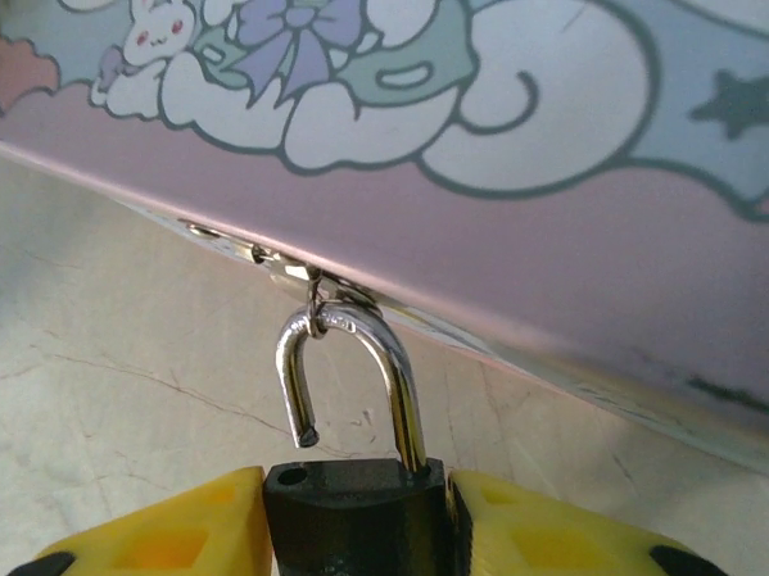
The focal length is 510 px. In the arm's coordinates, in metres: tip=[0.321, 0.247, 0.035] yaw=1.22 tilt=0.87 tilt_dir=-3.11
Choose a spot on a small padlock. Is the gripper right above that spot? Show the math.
Small padlock: at (358, 544)
Where the gripper would land: (360, 498)
Error right in the image ≈ 0.007 m
Error up in the image ≈ -0.006 m
Image right, in the arm's axes = (cos(yaw), sin(yaw)) = (cos(1.22), sin(1.22)) = (0.344, 0.939)
Image up, in the arm's axes = (-sin(yaw), cos(yaw)) = (-0.939, 0.344)
Move = error right × image right + error up × image up = 0.007 × (0.344, 0.939) + (-0.006) × (-0.939, 0.344) = (0.008, 0.005) m
Goal = tip + move = (0.321, 0.247) + (0.008, 0.005) = (0.329, 0.252) m
Length of the move = √(0.008² + 0.005²) = 0.009 m
Lined up (within 0.02 m)? 0.009 < 0.02, so yes
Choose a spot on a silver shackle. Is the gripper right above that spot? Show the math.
Silver shackle: at (390, 350)
Where the gripper would land: (360, 498)
Error right in the image ≈ 0.015 m
Error up in the image ≈ 0.023 m
Image right, in the arm's axes = (cos(yaw), sin(yaw)) = (cos(1.22), sin(1.22)) = (0.344, 0.939)
Image up, in the arm's axes = (-sin(yaw), cos(yaw)) = (-0.939, 0.344)
Move = error right × image right + error up × image up = 0.015 × (0.344, 0.939) + 0.023 × (-0.939, 0.344) = (-0.016, 0.022) m
Goal = tip + move = (0.321, 0.247) + (-0.016, 0.022) = (0.305, 0.269) m
Length of the move = √((-0.016)² + 0.022²) = 0.027 m
Lined up (within 0.02 m)? 0.027 ≥ 0.02, so no
